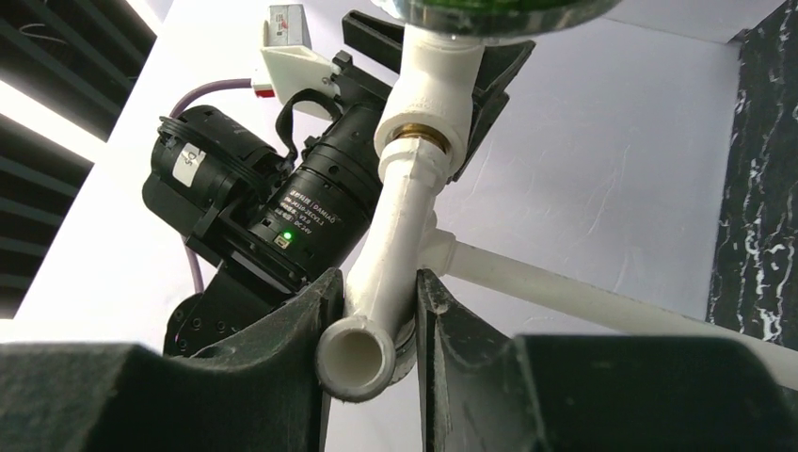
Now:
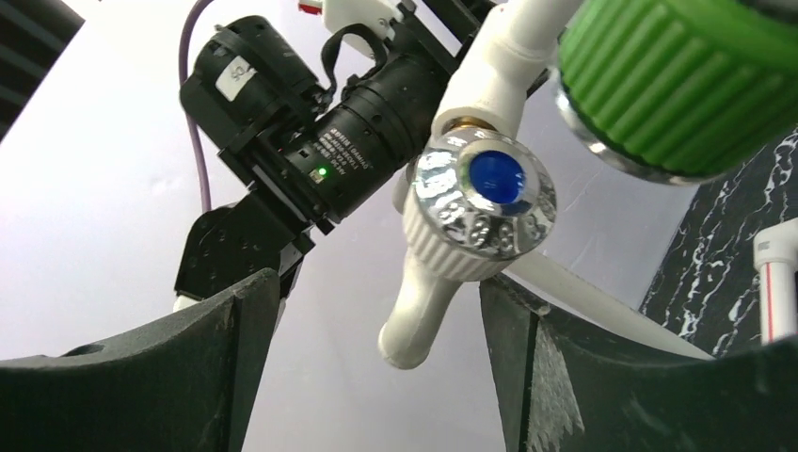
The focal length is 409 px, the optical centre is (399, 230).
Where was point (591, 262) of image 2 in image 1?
[634, 280]
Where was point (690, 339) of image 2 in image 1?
[777, 341]
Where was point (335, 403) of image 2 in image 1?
out of view
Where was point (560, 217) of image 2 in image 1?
[584, 241]
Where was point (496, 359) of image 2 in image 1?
on the gripper
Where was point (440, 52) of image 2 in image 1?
[384, 89]
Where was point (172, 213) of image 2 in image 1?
hidden
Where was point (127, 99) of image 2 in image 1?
[134, 226]
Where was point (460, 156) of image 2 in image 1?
moved
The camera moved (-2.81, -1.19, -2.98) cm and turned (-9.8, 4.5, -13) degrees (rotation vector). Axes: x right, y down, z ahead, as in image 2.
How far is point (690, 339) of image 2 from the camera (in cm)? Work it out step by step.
Match in image 1: (777, 341)
Lens distortion: small
Corrected for the turn = (777, 341) rotated by (9.8, -4.5, 13) degrees = (684, 334)
Parallax in x = 684 - 690 = -6 px, too small to triangulate
Depth ≈ 48.4 cm
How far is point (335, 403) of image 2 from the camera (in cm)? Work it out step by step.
Match in image 1: out of view, so can't triangulate
Depth ≈ 62.1 cm
